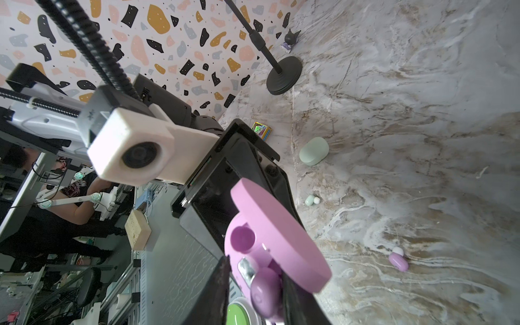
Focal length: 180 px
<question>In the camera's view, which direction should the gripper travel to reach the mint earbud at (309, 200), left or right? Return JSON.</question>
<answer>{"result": "right"}</answer>
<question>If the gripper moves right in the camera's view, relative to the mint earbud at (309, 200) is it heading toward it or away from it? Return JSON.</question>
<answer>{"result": "toward it"}</answer>
